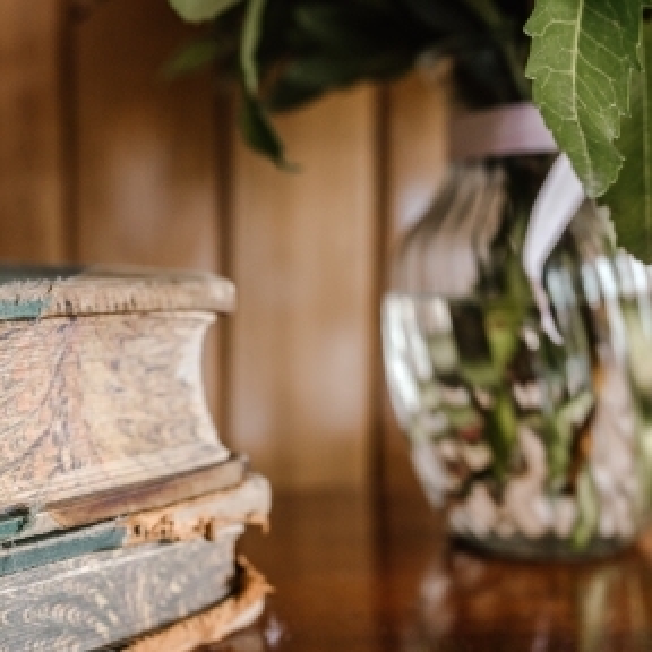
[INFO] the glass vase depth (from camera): 563 mm.
